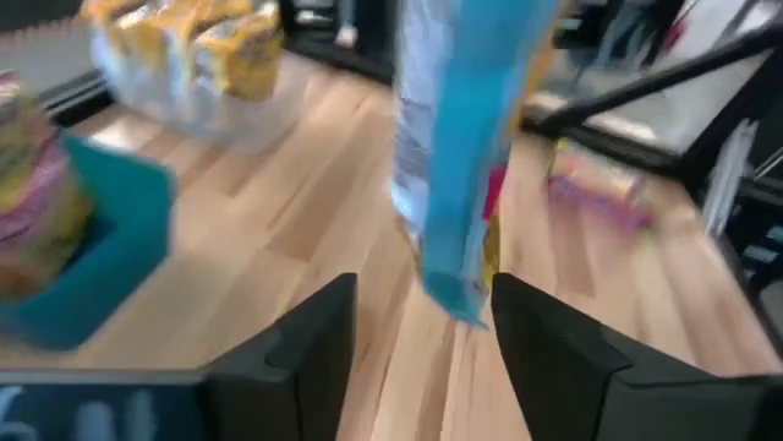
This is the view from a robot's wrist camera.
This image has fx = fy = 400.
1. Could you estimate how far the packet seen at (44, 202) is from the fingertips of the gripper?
Approx. 10.8 inches
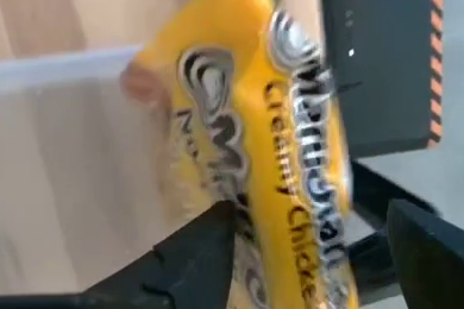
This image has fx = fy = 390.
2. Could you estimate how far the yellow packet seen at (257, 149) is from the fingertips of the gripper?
Approx. 1.1 inches
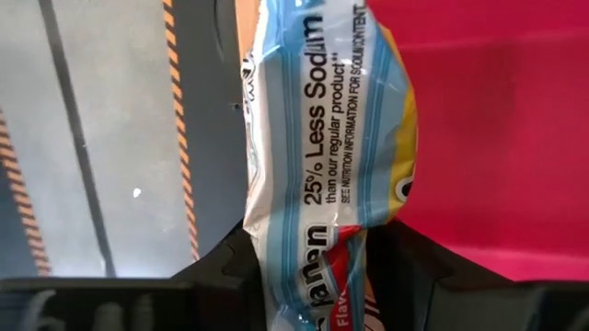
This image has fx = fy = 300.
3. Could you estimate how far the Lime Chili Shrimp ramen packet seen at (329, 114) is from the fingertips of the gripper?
Approx. 2.3 inches
